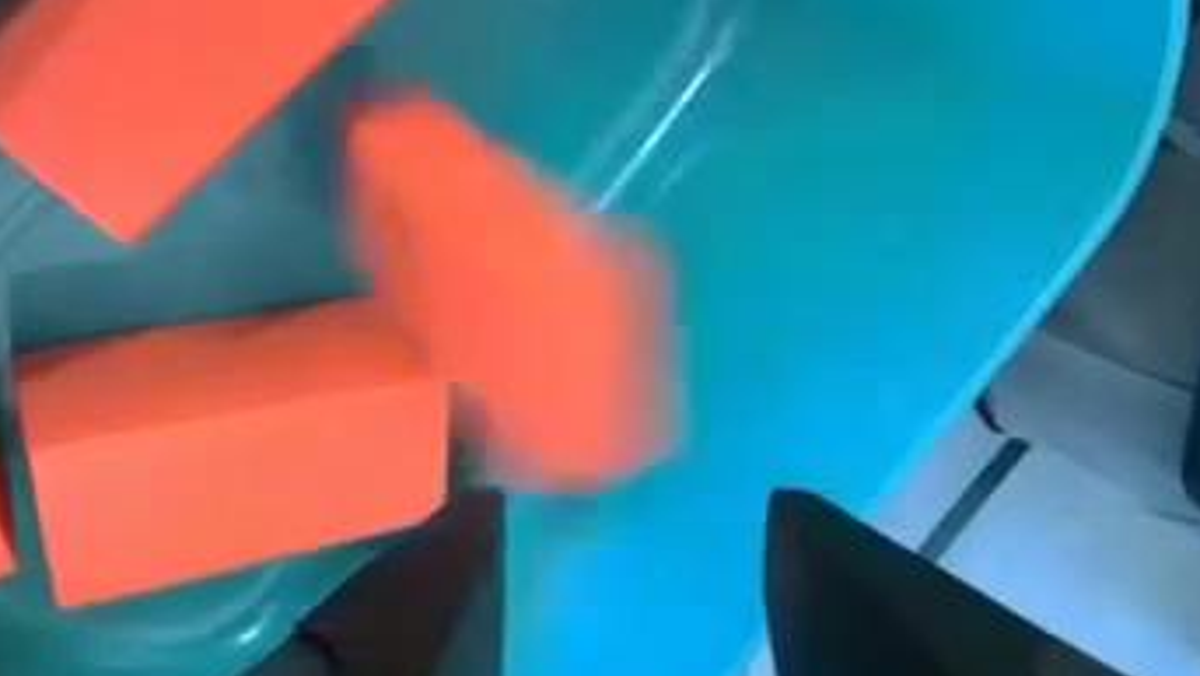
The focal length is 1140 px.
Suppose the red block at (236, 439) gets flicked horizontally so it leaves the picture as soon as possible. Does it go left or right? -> left
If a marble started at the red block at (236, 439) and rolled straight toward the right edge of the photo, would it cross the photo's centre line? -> yes
